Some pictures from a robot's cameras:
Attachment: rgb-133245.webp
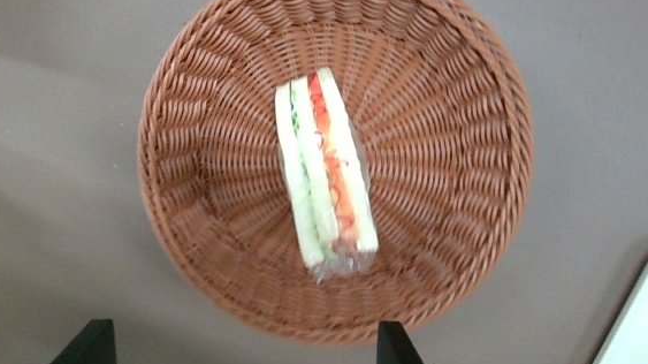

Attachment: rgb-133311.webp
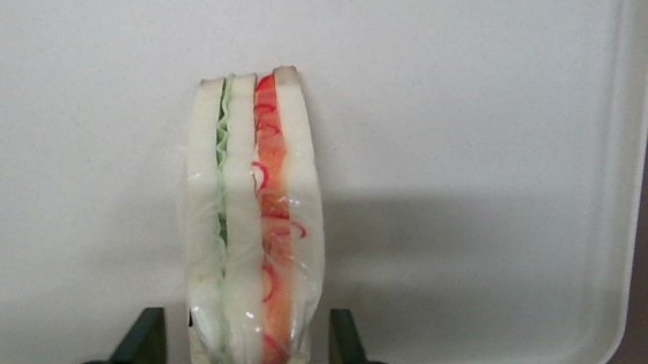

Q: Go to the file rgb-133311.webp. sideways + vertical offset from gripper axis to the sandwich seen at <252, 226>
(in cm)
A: 0.2 centimetres to the right and 4.0 centimetres up, then it's aligned.
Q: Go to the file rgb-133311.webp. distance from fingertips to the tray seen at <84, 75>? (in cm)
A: I'd put it at 13.8 centimetres.
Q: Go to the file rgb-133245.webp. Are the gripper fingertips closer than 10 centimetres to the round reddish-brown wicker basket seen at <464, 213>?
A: nope
